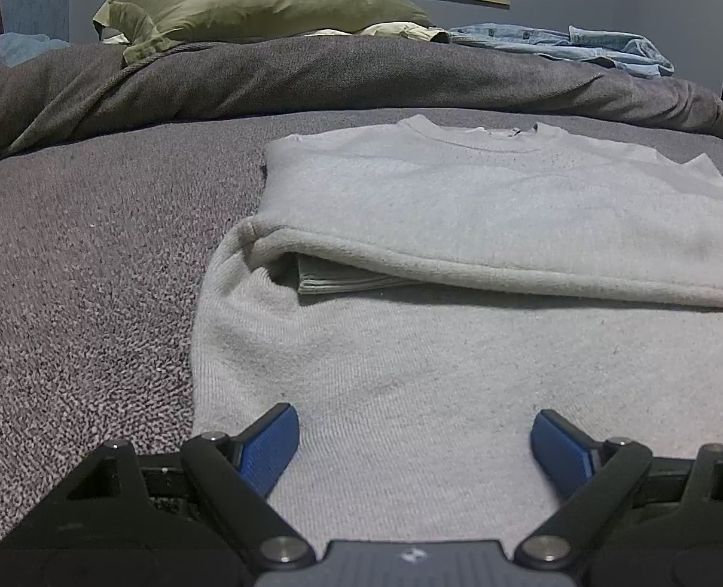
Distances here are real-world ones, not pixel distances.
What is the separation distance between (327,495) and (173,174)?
36.6 centimetres

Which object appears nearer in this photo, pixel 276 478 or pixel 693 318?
pixel 276 478

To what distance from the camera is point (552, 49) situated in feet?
3.12

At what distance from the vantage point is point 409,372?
0.535 ft

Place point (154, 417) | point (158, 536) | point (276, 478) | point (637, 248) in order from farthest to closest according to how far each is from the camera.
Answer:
point (637, 248), point (154, 417), point (276, 478), point (158, 536)

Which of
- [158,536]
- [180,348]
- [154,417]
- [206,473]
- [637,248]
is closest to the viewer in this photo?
[158,536]

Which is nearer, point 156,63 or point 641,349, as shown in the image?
point 641,349

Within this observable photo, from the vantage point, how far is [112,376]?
0.17 m

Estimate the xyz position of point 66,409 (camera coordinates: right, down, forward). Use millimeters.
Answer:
(-122, 45, 148)

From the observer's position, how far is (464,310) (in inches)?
7.58

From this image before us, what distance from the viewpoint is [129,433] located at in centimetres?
14.1

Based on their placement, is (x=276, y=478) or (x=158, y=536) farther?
(x=276, y=478)

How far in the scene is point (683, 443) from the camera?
121mm

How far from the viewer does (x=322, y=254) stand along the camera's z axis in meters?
0.20

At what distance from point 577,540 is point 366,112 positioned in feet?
2.07

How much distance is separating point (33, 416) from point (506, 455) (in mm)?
183

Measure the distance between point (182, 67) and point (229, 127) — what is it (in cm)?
16.8

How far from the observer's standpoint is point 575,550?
55 millimetres

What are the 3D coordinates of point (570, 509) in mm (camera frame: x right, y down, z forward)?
(37, 38, 67)

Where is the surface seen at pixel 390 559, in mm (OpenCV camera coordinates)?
(3, 38, 57)

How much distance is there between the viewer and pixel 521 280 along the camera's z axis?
0.629ft

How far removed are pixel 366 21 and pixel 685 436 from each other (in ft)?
3.36

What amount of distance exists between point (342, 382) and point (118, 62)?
0.74 m
